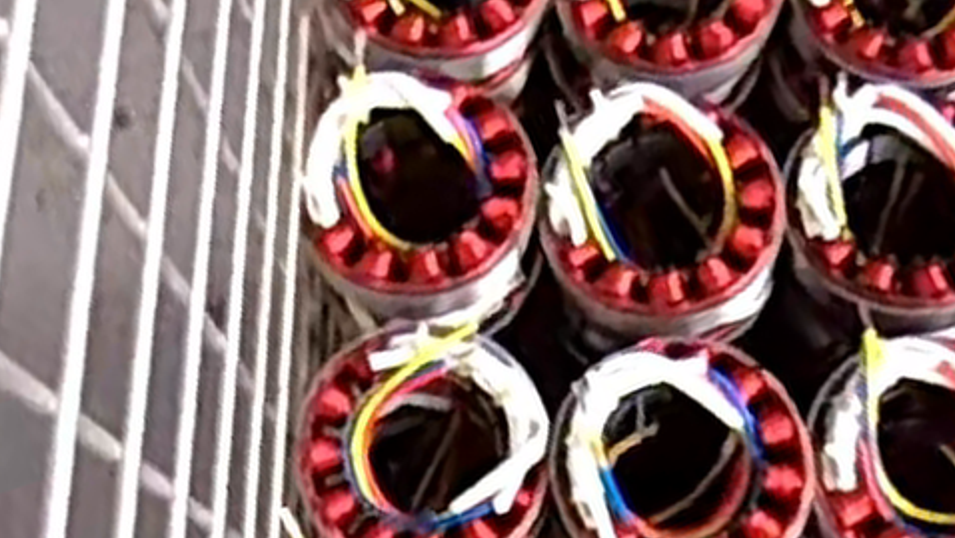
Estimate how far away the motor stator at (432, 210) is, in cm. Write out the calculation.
Opposite edges: (418, 76), (418, 321)
Physical size ≈ 8.9 cm
Size in the image = 321 − 76 = 245 px
Focal length ≈ 1580 px
Distance = focal length × physical size ÷ size in the image = 1580 × 8.9 ÷ 245 = 57.4 cm
